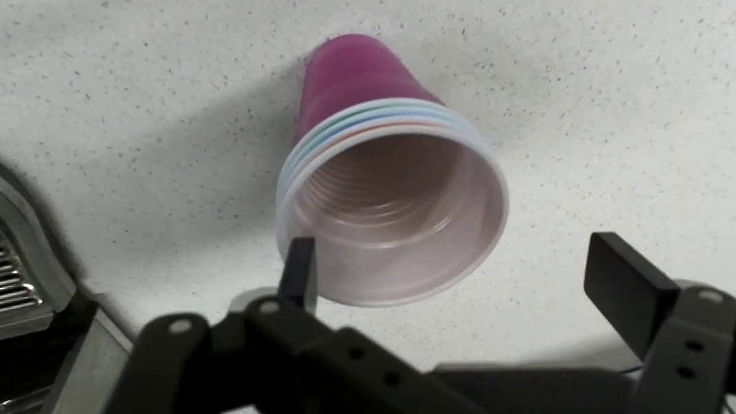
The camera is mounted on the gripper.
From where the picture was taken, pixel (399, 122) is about 6.7 in away.
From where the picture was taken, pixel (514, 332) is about 18.8 in away.
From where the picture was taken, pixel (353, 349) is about 3.7 in away.
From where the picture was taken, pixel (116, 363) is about 14.6 in away.
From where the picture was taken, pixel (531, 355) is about 19.9 in away.
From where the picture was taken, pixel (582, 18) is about 11.5 in away.
